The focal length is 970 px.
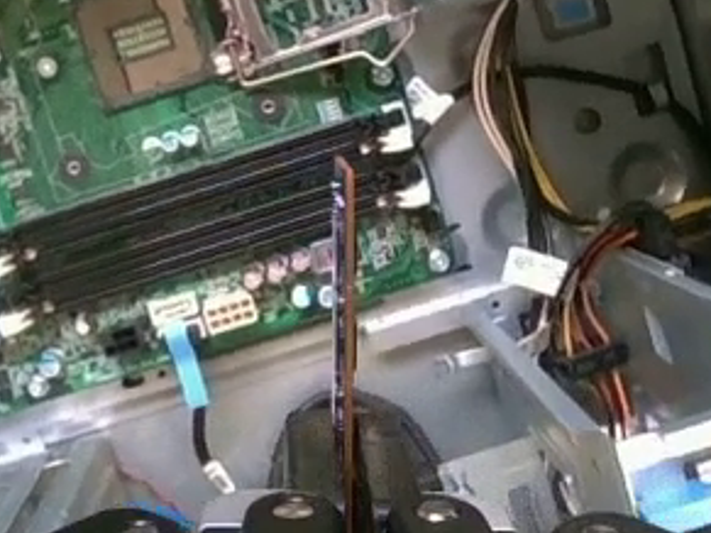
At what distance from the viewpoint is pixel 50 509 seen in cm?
31.2

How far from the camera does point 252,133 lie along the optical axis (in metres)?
0.353

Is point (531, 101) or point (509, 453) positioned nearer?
point (509, 453)

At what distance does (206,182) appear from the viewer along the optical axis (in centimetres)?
34.8

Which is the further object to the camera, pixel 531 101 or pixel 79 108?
pixel 531 101

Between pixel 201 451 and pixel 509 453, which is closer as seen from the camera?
pixel 509 453

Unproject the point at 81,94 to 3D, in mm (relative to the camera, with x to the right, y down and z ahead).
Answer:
(-101, -63, 344)

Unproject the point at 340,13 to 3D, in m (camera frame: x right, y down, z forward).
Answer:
(-0.005, -0.093, 0.347)

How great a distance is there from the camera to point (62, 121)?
0.345 metres

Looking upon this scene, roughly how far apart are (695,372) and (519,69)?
0.423 ft

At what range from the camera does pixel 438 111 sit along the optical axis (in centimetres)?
35.6

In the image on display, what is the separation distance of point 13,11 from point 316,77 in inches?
4.47

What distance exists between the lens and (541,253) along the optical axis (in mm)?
367

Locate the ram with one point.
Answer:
(345, 292)

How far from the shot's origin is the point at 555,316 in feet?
1.142

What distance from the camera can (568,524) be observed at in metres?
0.118

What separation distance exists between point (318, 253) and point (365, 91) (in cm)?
6.2
